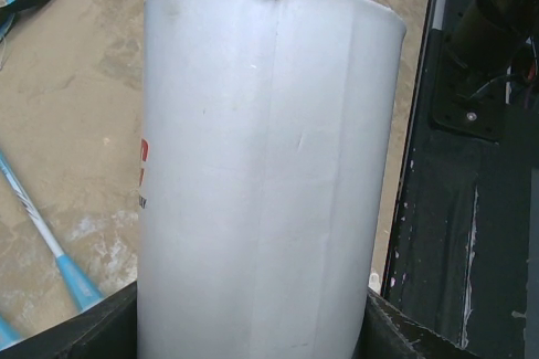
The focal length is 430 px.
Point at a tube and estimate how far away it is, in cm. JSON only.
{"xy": [267, 207], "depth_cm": 8.5}
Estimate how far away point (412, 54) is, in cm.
44.7
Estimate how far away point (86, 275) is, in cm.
32.3
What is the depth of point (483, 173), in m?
0.389
